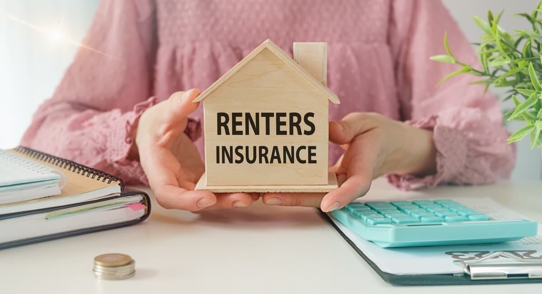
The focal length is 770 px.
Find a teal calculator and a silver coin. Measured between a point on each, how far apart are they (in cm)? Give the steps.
Teal calculator: pixel (428, 223), depth: about 58.8 cm
Silver coin: pixel (116, 268), depth: about 53.7 cm
Gap across the image: about 22.8 cm
Depth gap = 58.8 - 53.7 = 5.1 cm
Straight-line distance = sqrt(gap across the image^2 + depth gap^2) = sqrt(22.8^2 + 5.1^2) = 23.4 cm
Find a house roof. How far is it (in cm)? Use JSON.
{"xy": [282, 57], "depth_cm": 62.9}
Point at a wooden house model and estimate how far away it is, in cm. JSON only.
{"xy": [270, 123], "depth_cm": 64.7}
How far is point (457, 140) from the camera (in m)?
0.84
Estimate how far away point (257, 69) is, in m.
0.64
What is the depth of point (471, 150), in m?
0.86
